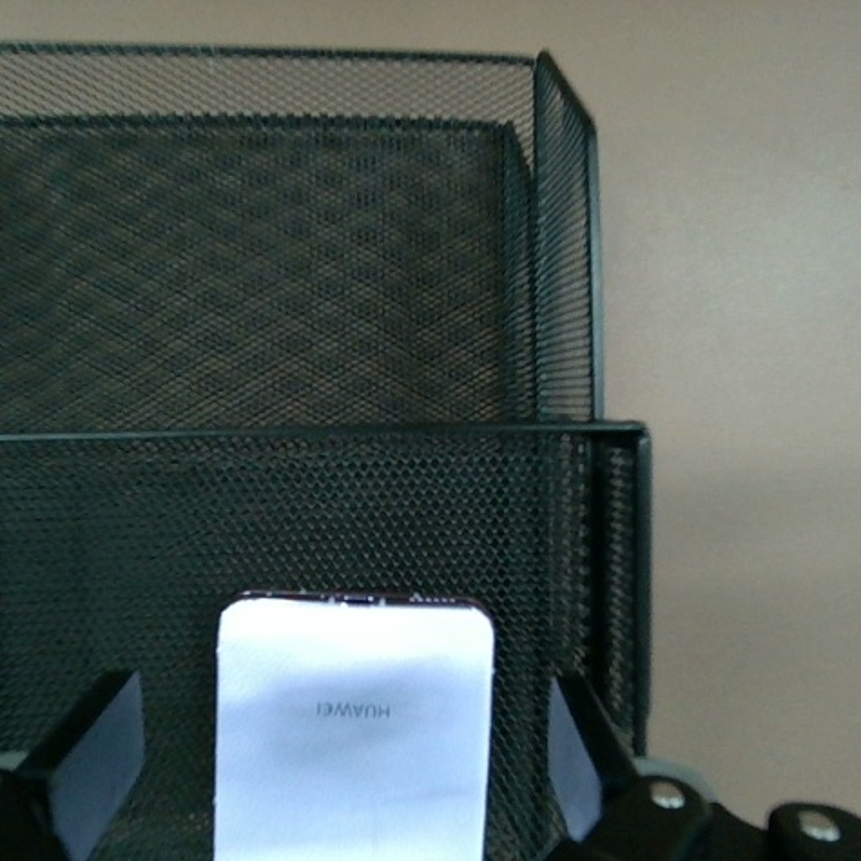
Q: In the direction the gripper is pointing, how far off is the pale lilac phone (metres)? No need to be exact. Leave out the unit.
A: 0.02
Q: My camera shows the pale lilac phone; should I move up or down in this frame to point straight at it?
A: down
